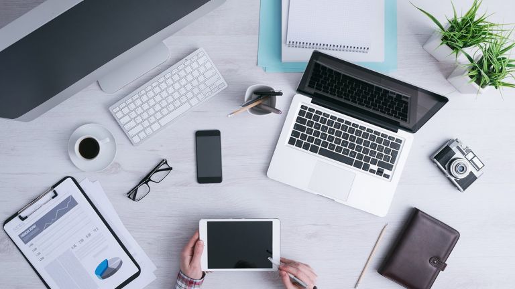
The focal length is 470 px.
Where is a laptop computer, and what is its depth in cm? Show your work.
Location: (350, 133)
Edge pixels: (287, 184), (408, 83)
Size in pixels = √((408 - 287)² + (184 - 83)²) = 158 px
Real size ≈ 38.6 cm
Distance = focal length · real size / size in pixels = 470 · 38.6 / 158 = 114.8 cm
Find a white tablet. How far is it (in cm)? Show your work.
Location: (240, 244)
Edge pixels: (204, 245), (279, 243)
Size in pixels = √((279 - 204)² + (245 - 243)²) = 75 px
Real size ≈ 17.9 cm
Distance = focal length · real size / size in pixels = 470 · 17.9 / 75 = 112.2 cm
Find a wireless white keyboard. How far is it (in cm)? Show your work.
Location: (168, 96)
Edge pixels: (121, 127), (215, 67)
Size in pixels = √((215 - 121)² + (127 - 67)²) = 112 px
Real size ≈ 27.3 cm
Distance = focal length · real size / size in pixels = 470 · 27.3 / 112 = 114.6 cm
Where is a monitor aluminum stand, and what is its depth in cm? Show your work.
Location: (133, 68)
Edge pixels: (100, 87), (167, 48)
Size in pixels = √((167 - 100)² + (87 - 48)²) = 78 px
Real size ≈ 19.0 cm
Distance = focal length · real size / size in pixels = 470 · 19.0 / 78 = 114.5 cm
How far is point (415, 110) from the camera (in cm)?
108.6
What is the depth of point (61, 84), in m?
0.949
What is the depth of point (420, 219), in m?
1.138
